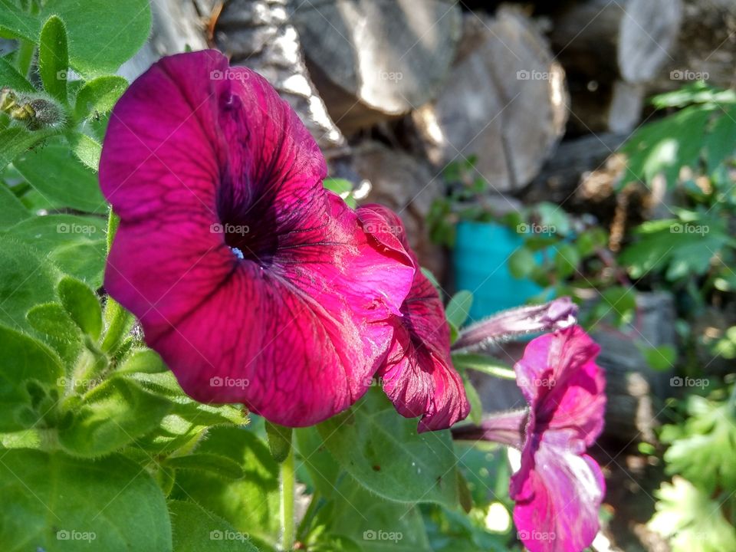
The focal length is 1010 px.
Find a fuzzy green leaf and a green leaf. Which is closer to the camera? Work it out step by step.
Fuzzy green leaf: pixel (54, 58), depth ≈ 21.4 cm
Green leaf: pixel (392, 451), depth ≈ 23.8 cm
Compare the depths: 21.4 < 23.8
Closer: fuzzy green leaf
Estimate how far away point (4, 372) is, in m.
0.198
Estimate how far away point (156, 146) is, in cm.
18.4
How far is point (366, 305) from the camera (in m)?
0.206
